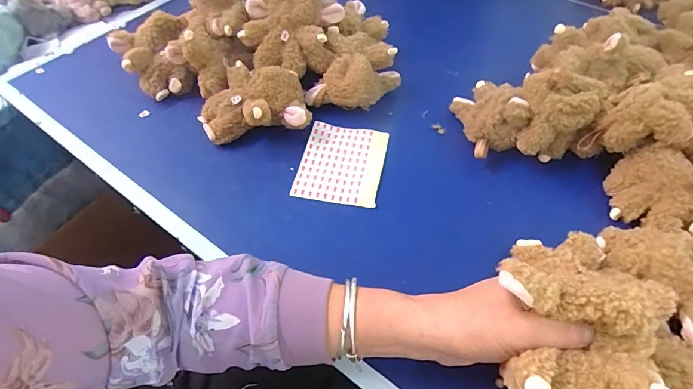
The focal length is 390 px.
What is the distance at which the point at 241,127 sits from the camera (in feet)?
1.608

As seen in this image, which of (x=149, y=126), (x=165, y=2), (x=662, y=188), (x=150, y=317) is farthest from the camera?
(x=165, y=2)

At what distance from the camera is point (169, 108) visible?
53.4cm

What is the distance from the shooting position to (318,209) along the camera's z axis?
44.1cm

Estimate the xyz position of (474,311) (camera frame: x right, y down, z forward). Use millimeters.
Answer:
(93, 85, 280)

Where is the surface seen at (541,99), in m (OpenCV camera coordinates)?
(0.223, -0.108, 0.439)

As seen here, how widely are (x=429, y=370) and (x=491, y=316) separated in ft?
0.339

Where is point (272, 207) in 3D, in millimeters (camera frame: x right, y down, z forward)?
(-85, 15, 442)

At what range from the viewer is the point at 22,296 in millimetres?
223

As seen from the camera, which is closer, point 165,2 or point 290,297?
point 290,297

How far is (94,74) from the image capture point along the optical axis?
54.9 centimetres

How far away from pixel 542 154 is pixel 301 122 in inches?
11.74

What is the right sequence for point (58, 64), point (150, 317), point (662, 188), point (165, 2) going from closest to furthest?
1. point (150, 317)
2. point (662, 188)
3. point (58, 64)
4. point (165, 2)

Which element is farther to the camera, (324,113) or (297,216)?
(324,113)

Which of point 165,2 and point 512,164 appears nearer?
point 512,164

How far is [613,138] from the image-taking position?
0.423m

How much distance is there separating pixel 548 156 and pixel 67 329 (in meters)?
0.495

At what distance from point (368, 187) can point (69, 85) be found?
18.24 inches

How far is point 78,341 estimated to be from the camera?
0.790 ft

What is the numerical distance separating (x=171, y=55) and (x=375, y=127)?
0.957 feet

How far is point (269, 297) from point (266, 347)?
0.125 feet

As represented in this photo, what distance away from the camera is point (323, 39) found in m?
0.507

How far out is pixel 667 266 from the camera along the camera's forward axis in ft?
1.095
